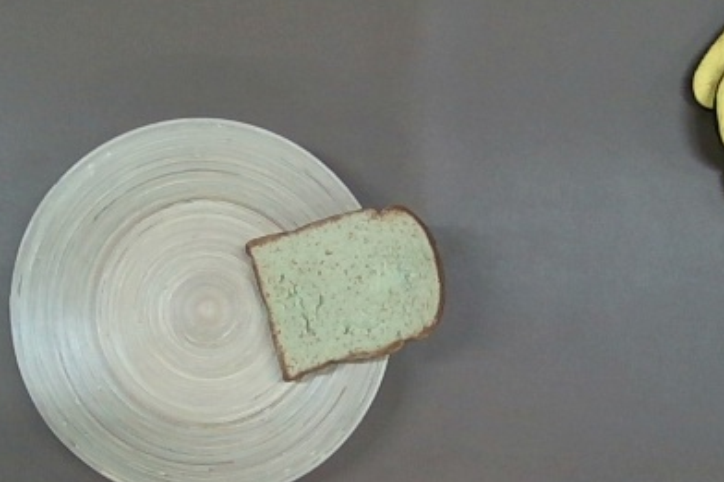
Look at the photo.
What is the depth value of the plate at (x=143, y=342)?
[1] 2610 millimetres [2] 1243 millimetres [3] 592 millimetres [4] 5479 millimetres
[3]
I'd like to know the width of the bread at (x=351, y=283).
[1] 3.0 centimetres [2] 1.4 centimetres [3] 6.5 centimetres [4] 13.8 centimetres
[4]
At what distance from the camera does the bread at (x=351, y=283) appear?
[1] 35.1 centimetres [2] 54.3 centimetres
[2]
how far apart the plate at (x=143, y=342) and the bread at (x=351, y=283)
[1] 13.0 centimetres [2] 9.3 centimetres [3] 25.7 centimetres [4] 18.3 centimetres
[4]
